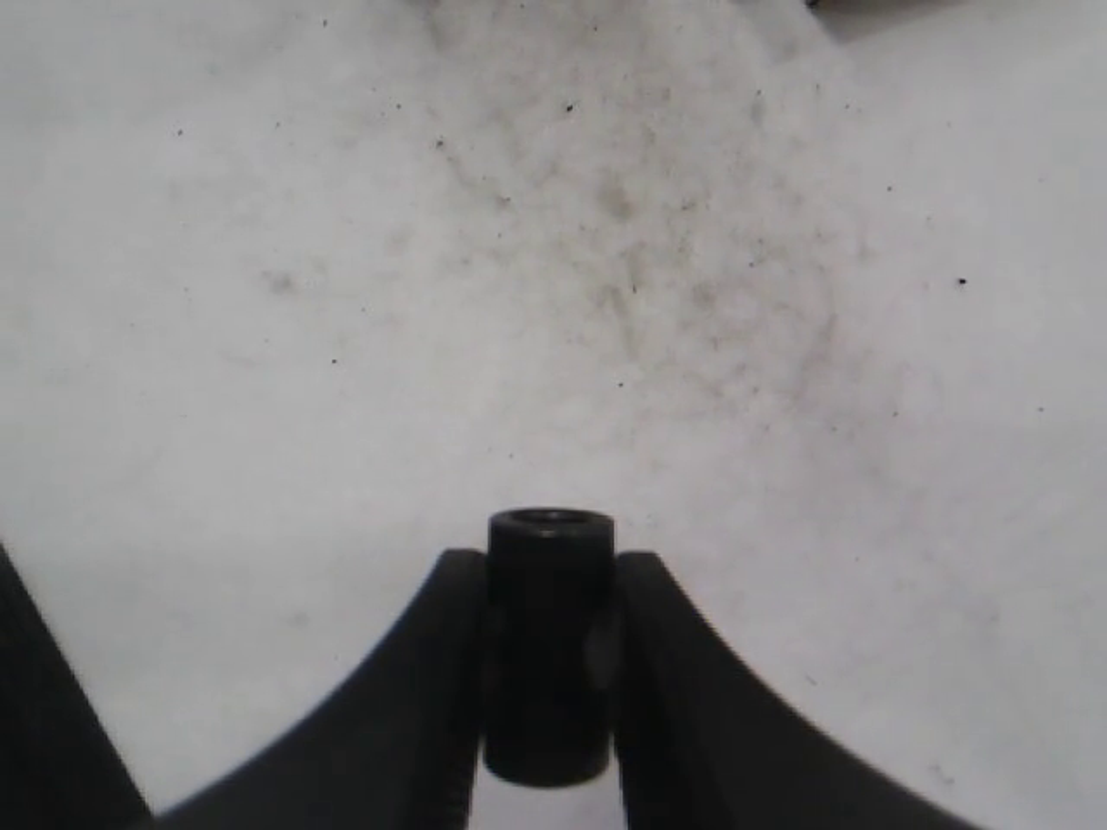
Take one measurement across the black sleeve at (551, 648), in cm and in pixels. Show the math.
True size ≈ 3.4 cm
Endpoints: (549, 787), (555, 509)
Apparent size = √((555 − 549)² + (787 − 509)²) = 278 px
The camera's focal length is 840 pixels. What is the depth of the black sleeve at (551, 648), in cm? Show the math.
Depth = focal length × true size / apparent size = 840 × 3.4 / 278 = 10.3 cm
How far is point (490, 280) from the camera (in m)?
0.327
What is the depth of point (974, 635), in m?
0.342
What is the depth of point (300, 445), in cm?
30.6
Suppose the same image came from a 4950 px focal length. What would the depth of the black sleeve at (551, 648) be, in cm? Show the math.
Depth = focal length × true size / apparent size = 4950 × 3.4 / 278 = 60.5 cm
